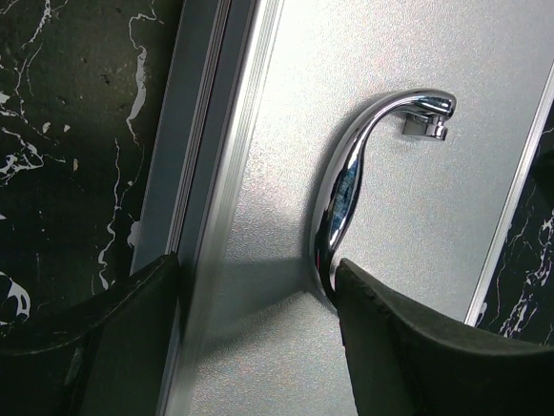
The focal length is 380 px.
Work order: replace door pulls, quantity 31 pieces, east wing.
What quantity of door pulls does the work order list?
31 pieces
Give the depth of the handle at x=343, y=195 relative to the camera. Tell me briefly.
Around 5.2 inches.
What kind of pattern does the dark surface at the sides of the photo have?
It has a marble-like pattern of irregular white veins on black.
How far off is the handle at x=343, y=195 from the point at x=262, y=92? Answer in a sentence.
I'd say 1.8 inches.
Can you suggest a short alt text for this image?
A robot gripper reaches toward a curved chrome handle on a silver panel.
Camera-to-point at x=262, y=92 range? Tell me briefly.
Roughly 4.6 inches.
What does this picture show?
Two black gripper fingers are in front of a silver-grey panel with a curved, shiny metal handle, with a black, white-veined surface on either side.
